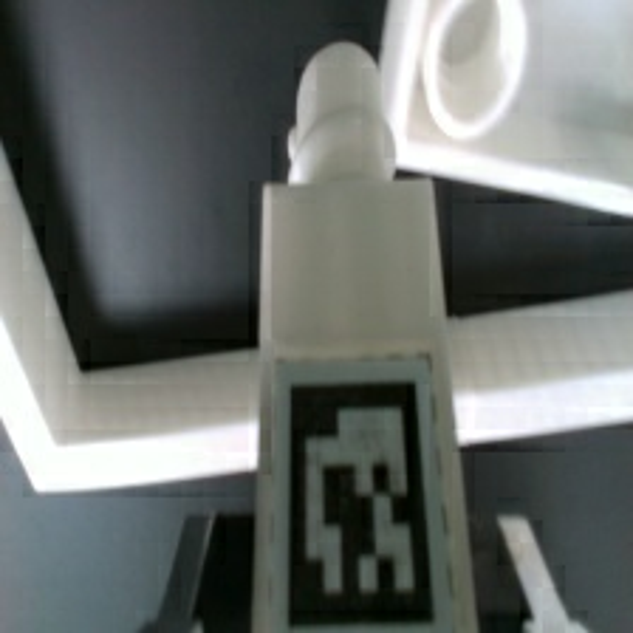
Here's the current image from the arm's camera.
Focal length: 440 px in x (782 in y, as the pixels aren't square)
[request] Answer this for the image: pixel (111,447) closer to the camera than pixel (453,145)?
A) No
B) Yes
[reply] A
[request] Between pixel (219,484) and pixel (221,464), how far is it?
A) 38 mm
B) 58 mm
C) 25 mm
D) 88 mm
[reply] B
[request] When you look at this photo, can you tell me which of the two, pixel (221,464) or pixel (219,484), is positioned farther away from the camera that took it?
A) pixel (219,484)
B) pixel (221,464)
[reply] A
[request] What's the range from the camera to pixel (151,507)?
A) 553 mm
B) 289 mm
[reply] B
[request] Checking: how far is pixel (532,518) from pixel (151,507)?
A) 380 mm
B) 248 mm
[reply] B
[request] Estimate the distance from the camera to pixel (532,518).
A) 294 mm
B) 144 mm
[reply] A
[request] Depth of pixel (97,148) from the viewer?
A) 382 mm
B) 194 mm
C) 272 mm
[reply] B
